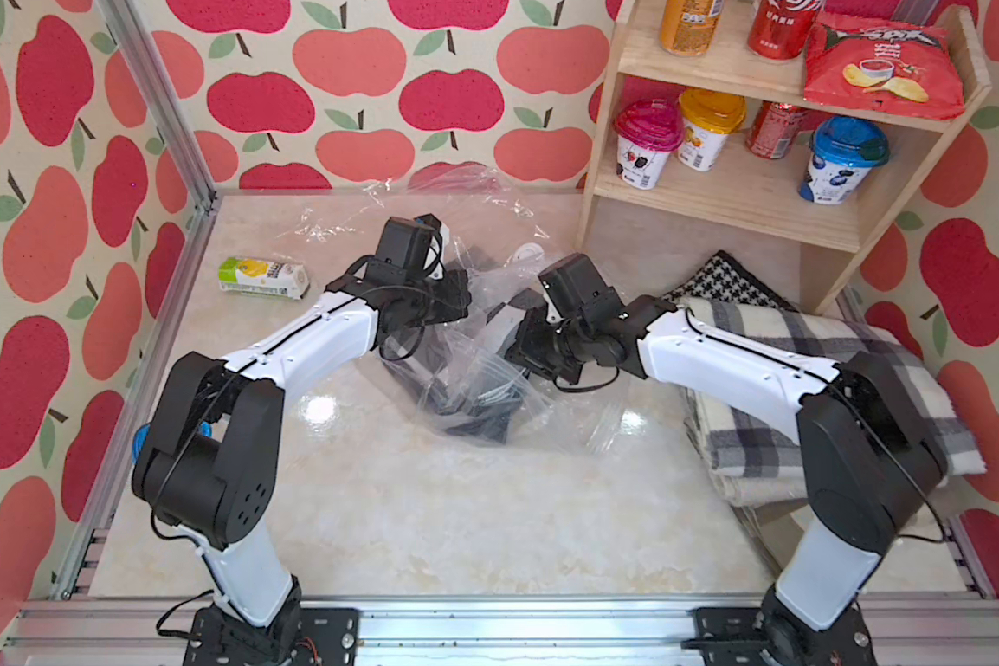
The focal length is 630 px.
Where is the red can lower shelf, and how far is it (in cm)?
(772, 130), 93.0 cm
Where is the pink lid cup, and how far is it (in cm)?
(646, 130), 86.8 cm
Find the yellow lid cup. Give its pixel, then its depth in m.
(708, 117), 0.895 m
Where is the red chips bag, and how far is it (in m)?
(924, 74), 0.701 m
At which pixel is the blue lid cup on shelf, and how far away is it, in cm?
(844, 148), 83.8 cm
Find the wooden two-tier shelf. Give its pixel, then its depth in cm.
(810, 149), 86.5 cm
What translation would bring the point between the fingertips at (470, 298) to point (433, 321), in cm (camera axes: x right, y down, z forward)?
-4.9, 2.5, -8.7
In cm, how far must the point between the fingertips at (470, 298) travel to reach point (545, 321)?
14.6
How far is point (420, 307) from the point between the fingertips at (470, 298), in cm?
15.4
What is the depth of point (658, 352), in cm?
62.0
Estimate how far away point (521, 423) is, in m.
0.928
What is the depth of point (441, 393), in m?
0.847
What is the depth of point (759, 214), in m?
0.914
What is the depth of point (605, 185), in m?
0.952
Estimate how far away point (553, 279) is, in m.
0.730
